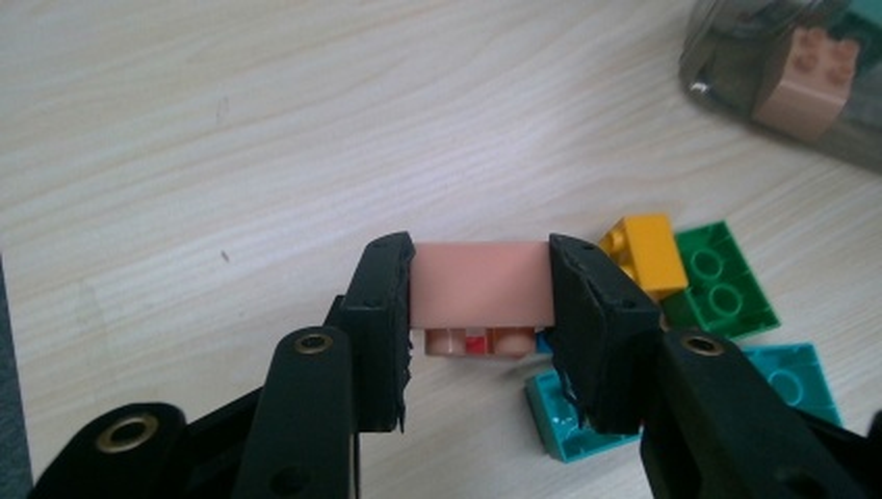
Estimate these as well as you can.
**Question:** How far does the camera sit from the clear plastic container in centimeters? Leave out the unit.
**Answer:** 21.9

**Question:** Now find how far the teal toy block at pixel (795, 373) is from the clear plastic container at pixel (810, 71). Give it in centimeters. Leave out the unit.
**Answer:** 14.8

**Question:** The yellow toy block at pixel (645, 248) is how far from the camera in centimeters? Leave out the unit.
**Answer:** 17.9

